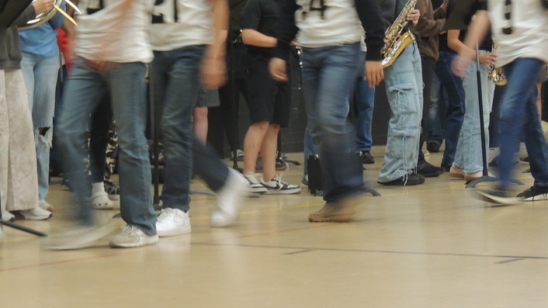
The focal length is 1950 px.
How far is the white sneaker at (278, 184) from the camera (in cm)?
1207.8
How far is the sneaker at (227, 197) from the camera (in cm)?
958.5
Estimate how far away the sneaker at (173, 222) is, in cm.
915.4
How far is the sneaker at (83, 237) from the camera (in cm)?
858.5
